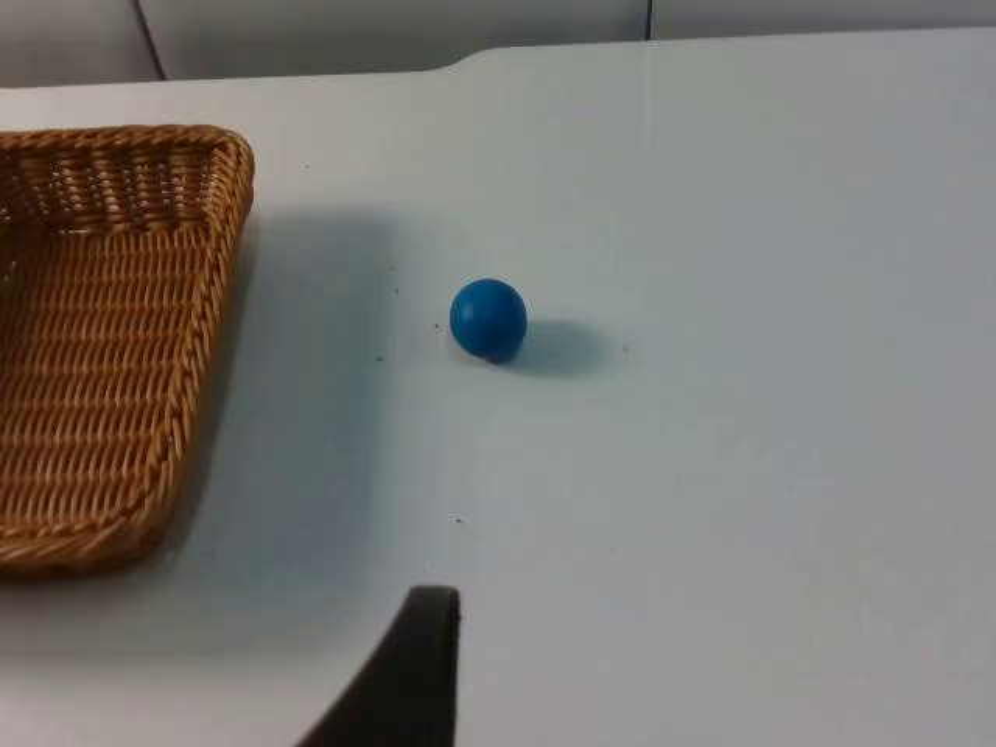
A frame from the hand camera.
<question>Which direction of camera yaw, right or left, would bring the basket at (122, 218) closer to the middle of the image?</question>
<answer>Left</answer>
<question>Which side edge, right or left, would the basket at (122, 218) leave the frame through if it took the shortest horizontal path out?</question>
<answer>Left</answer>
